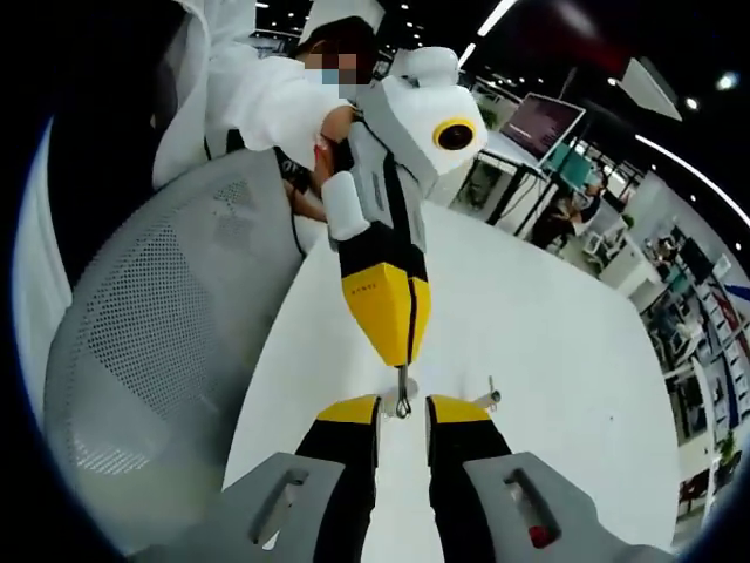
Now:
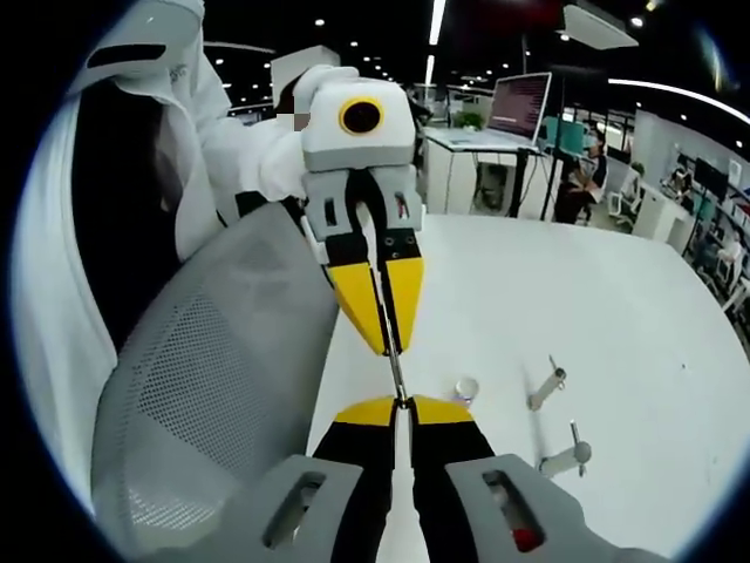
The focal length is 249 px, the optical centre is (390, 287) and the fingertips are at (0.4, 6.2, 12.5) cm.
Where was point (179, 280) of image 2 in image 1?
[149, 210]
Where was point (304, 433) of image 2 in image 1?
[242, 384]
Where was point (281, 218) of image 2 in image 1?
[267, 162]
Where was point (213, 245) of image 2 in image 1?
[193, 177]
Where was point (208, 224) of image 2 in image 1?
[192, 151]
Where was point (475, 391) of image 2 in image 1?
[414, 391]
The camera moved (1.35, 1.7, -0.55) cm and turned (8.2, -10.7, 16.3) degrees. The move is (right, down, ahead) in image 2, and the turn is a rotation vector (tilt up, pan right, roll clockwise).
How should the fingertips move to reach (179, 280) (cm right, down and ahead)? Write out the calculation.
Match in image 1: (149, 210)
Lens distortion: too large to triangulate
Depth by eye ≈ 16.6 cm
Right of the camera ≈ -19.2 cm
Down from the camera ≈ -0.6 cm
Offset = (right, down, depth) - fingertips = (-19.2, -0.6, 16.6) - (0.4, 6.2, 12.5) = (-19.6, -6.8, 4.1) cm
If I closed now, would that point be between the fingertips? no
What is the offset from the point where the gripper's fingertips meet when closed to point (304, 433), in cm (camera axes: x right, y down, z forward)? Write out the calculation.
Match in image 1: (242, 384)
Lens distortion: too large to triangulate
Depth by eye ≈ 23.3 cm
Right of the camera ≈ -9.7 cm
Down from the camera ≈ 16.4 cm
Offset = (right, down, depth) - fingertips = (-9.7, 16.4, 23.3) - (0.4, 6.2, 12.5) = (-10.1, 10.2, 10.8) cm
If I closed now, would that point be between the fingertips? no
